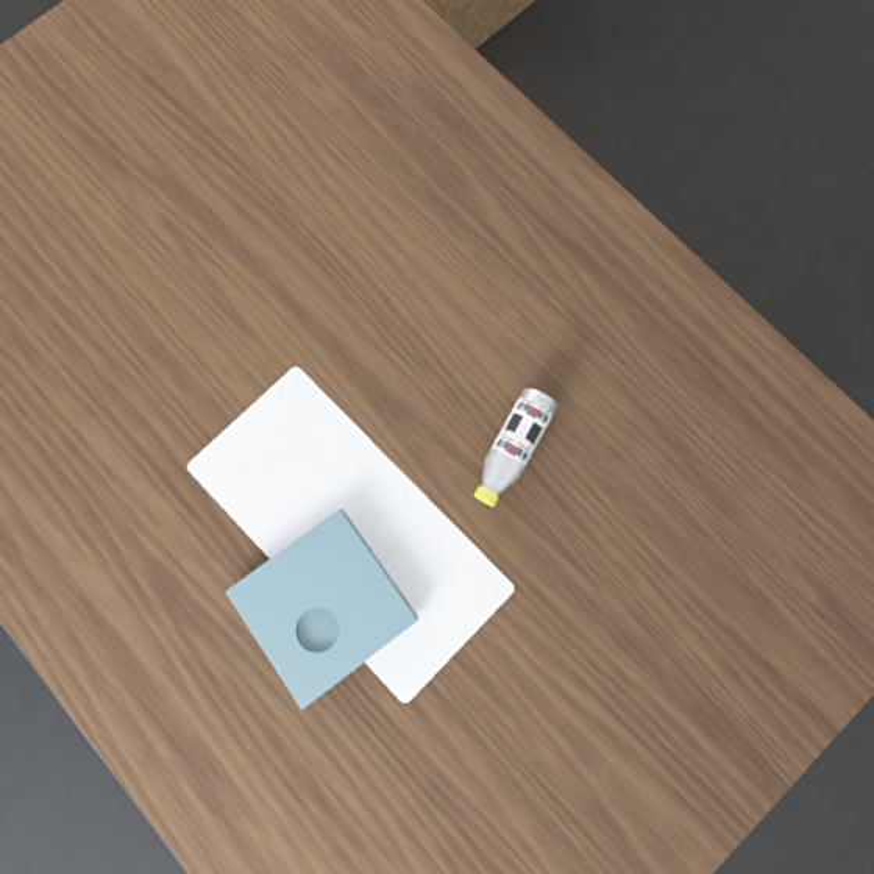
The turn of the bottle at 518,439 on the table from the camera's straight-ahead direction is 30°.
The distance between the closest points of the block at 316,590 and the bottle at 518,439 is 6.0 in.
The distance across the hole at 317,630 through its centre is 2.2 in.
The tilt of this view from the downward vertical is 10°.
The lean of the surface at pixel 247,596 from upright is 90°.
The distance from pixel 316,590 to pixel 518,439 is 12.8 in.
